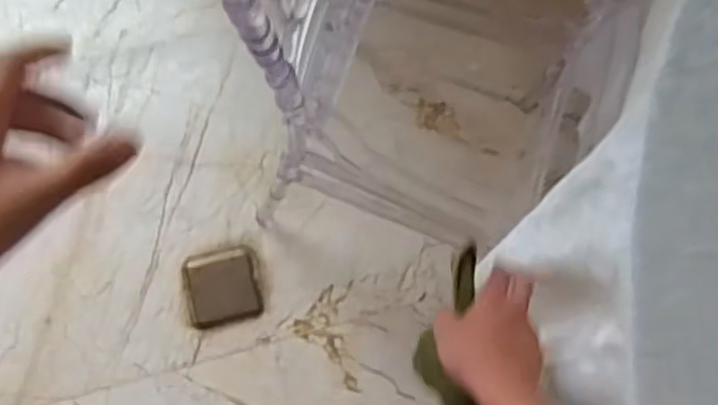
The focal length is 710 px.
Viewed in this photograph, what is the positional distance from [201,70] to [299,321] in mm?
548

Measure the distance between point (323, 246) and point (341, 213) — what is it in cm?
7.2

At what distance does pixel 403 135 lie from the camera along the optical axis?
57.69 inches

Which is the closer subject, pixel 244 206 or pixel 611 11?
pixel 611 11

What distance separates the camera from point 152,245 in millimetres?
1345

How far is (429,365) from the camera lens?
1.994 feet

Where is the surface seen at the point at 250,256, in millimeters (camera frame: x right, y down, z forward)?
(-207, 103, 1346)

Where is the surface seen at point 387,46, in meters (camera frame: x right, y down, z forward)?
(0.058, -0.322, 1.460)

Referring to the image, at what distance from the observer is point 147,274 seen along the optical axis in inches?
52.51

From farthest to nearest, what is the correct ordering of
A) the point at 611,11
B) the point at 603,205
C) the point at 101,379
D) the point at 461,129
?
the point at 461,129
the point at 101,379
the point at 611,11
the point at 603,205

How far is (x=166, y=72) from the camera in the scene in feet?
4.719

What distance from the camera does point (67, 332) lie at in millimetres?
1306

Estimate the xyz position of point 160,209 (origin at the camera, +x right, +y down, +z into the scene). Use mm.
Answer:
(-384, 13, 1364)

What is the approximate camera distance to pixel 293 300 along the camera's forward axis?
133.4 centimetres

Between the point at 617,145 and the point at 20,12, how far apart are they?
1.275m

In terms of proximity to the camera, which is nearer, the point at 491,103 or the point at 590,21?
the point at 590,21

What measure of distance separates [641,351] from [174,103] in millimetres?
1103

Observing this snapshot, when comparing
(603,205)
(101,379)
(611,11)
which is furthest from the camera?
(101,379)

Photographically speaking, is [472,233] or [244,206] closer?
[472,233]

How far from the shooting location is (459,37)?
1.387 m

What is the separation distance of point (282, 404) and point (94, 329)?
37.7 centimetres

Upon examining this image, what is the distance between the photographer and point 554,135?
112.3cm

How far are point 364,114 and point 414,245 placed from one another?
0.314m
